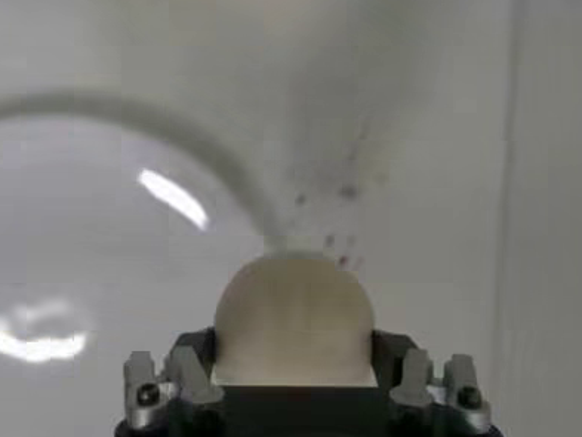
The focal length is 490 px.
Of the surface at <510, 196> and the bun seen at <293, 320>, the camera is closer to the bun seen at <293, 320>.
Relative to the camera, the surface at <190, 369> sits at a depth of 17 cm.
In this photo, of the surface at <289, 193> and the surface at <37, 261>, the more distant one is the surface at <289, 193>.
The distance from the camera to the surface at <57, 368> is 33 cm.
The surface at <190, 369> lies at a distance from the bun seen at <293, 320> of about 6 cm.
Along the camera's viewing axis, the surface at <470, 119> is 42 cm out.
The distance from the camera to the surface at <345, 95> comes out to 39 cm.
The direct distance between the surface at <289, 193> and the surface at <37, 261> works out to 19 cm.
